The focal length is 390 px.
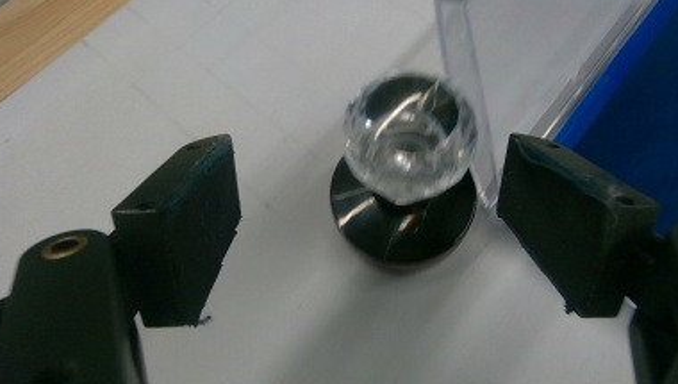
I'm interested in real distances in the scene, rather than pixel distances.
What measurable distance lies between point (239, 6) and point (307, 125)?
8.7 centimetres

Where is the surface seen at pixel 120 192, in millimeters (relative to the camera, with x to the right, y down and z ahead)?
(-99, 0, 179)

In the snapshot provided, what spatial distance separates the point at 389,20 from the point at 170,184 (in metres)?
0.155

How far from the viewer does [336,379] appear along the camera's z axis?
14.0 cm

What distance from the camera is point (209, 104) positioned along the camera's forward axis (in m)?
0.190

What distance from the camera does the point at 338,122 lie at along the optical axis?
177mm

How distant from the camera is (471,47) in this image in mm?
183

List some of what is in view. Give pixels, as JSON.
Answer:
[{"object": "clear faceted knob", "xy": [409, 134]}]

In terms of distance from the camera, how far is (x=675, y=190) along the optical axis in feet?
0.438

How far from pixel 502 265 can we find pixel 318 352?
0.077 m

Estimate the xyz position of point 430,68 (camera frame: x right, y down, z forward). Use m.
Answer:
(0.044, -0.059, 0.181)

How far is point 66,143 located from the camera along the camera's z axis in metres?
0.192

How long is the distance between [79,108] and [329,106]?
0.424 feet

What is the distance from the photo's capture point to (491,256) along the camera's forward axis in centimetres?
14.8

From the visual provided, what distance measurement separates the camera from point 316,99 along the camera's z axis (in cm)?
18.3

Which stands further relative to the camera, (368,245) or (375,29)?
(375,29)

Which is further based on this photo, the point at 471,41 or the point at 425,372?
the point at 471,41

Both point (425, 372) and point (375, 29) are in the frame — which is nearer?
point (425, 372)
